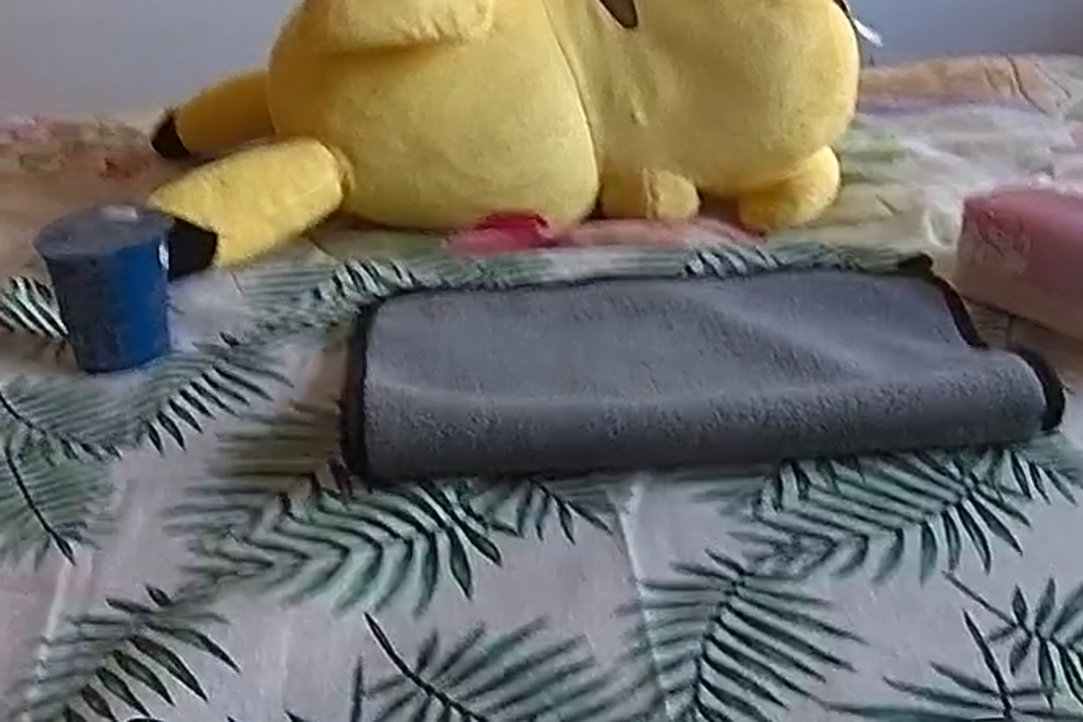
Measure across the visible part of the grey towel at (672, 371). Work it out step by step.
Real span ≈ 27.5 cm
Opposite edges: (348, 388), (1022, 353)
Span in the image = sqrt((1022 - 348)^2 + (388 - 353)^2) = 675 px
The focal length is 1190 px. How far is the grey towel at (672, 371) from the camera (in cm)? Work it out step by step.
Depth = focal length * real span / span in the image = 1190 * 27.5 / 675 = 48.5 cm
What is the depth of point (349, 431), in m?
0.424
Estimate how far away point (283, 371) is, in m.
0.522
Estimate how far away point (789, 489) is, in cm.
43.6
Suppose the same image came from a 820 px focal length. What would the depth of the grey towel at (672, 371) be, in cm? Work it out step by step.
Depth = focal length * real span / span in the image = 820 * 27.5 / 675 = 33.4 cm
